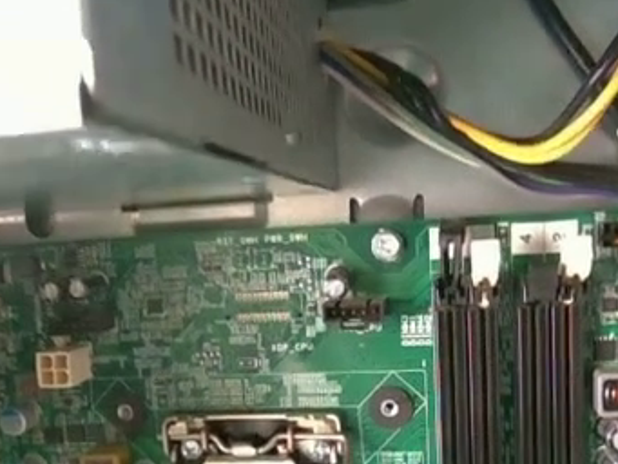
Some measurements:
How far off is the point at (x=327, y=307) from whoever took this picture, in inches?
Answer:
7.0
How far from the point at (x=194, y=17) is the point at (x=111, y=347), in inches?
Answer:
5.5
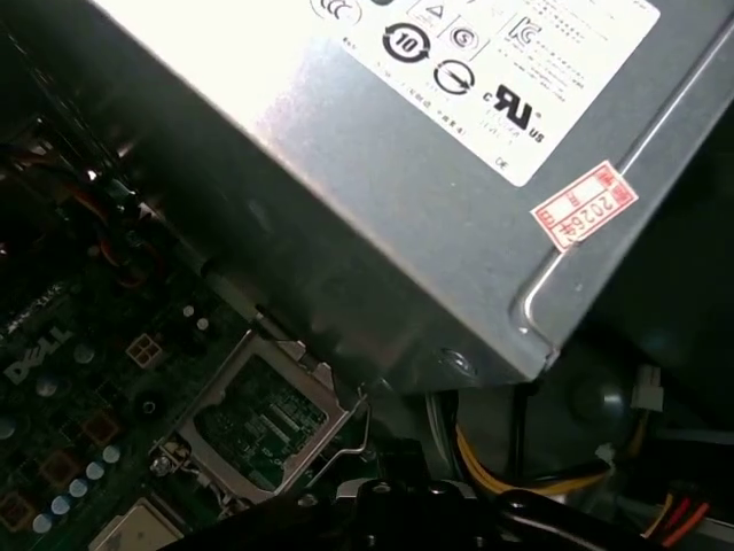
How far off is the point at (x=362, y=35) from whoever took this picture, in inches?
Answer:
2.4
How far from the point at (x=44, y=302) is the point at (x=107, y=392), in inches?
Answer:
1.8
